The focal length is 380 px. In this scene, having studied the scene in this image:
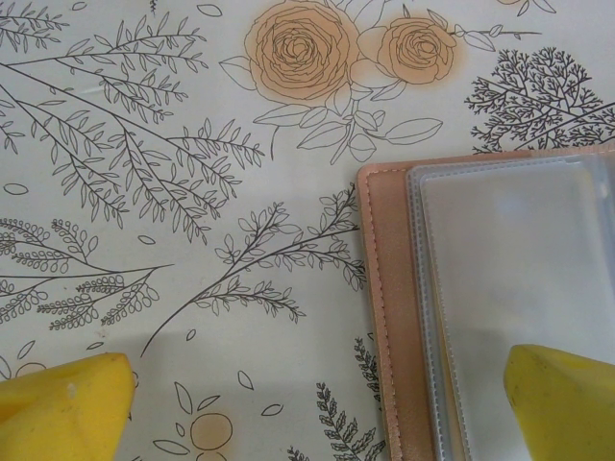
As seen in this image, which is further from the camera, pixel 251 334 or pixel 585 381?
pixel 251 334

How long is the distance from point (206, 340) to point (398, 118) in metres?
0.10

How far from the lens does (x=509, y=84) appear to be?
0.13 m

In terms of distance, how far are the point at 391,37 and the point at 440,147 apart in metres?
0.04

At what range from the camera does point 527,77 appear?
132 mm

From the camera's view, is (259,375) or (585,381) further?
(259,375)

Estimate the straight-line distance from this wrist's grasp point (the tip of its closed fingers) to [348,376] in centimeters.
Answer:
2.8

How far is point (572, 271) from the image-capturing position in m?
0.12

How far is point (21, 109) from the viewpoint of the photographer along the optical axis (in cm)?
12.7

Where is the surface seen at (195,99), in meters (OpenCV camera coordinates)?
(-0.040, -0.045, 0.129)

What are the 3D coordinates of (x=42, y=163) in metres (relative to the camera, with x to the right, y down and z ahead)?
(-0.090, -0.023, 0.125)

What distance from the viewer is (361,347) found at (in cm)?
11.8

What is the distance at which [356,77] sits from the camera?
13.1cm

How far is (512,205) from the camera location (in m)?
0.12

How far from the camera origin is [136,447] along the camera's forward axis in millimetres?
113

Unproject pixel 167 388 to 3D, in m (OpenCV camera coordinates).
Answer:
(-0.045, 0.049, 0.116)

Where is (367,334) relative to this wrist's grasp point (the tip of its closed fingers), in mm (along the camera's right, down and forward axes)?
(16, -1, 25)

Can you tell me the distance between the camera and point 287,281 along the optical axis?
0.12 metres

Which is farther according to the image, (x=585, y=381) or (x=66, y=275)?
(x=66, y=275)

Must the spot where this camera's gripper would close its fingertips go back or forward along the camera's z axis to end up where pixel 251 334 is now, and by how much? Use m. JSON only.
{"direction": "forward", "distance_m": 0.025}

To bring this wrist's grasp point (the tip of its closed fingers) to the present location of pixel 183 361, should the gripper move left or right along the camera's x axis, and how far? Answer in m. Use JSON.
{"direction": "left", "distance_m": 0.042}

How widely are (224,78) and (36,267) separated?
0.09m

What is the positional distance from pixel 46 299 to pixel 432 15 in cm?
16.4

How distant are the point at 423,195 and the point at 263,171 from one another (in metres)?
0.05

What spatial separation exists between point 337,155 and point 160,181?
0.06 m
